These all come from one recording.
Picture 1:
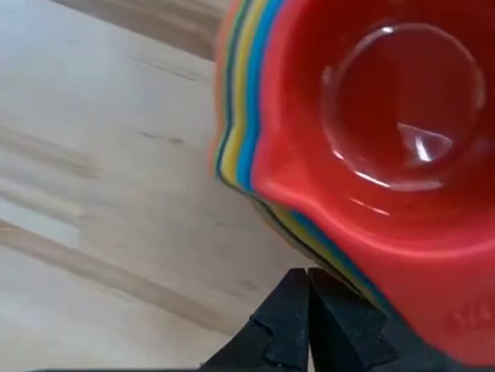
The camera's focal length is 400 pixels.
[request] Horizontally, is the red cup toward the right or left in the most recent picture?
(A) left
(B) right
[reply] (B)
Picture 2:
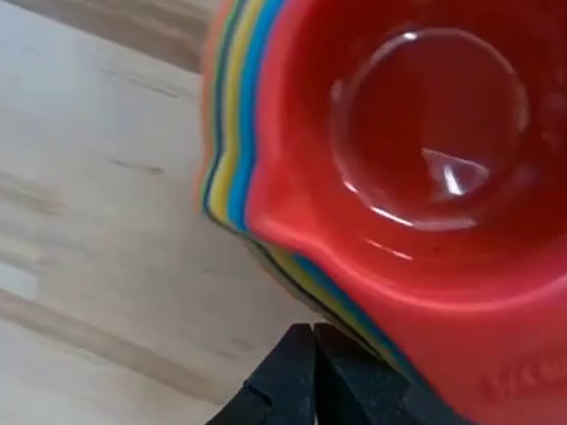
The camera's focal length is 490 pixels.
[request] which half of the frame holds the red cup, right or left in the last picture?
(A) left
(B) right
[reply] (B)
